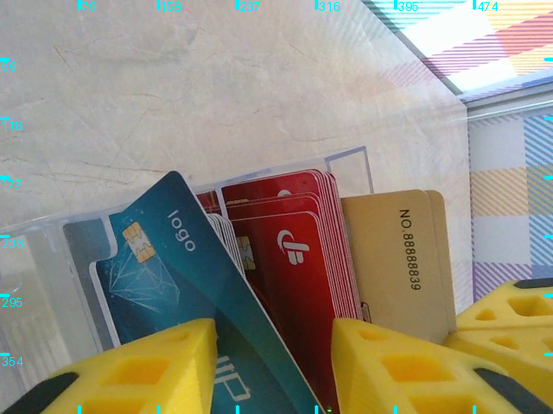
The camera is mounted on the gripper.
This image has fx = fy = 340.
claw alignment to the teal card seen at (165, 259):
0.030 m to the left; 0.019 m up
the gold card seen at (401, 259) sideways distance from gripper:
0.038 m to the right
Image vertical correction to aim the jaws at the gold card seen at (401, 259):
up
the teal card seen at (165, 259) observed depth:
0.094 m
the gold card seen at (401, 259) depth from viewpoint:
0.102 m
